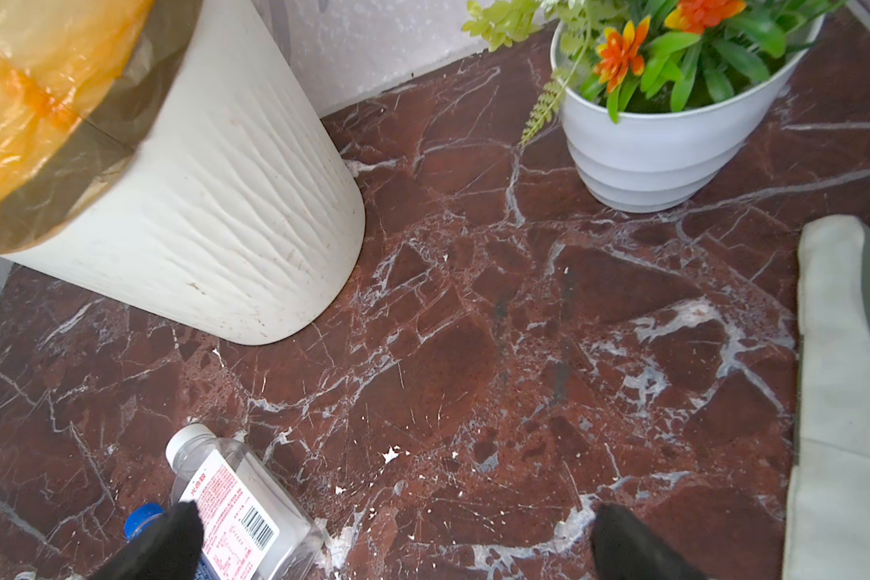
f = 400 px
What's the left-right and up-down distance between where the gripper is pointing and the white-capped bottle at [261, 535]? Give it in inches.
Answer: left: 3.5 inches; down: 7.1 inches
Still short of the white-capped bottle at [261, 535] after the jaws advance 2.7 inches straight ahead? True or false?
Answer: true
